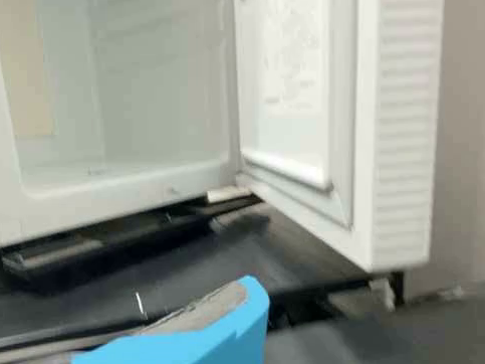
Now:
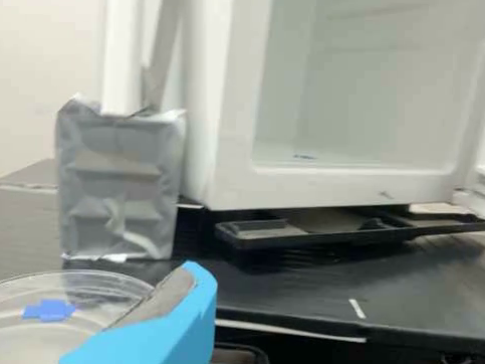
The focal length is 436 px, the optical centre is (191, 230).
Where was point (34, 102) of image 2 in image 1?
out of view
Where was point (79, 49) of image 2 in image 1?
out of view
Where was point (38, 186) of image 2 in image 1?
out of view
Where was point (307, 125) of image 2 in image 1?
[112, 138]
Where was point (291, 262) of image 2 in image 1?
[91, 275]
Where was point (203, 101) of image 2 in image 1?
out of view
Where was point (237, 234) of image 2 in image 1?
[23, 264]
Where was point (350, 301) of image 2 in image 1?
[138, 296]
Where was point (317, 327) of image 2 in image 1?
[104, 330]
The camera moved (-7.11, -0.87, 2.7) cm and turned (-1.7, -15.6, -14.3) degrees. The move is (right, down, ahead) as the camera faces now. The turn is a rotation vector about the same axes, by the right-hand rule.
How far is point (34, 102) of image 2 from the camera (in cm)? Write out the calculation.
In image 1: out of view, so can't triangulate
Depth by eye ≈ 117.2 cm
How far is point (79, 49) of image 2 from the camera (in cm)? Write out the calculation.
In image 1: out of view, so can't triangulate
Depth by eye ≈ 113.2 cm
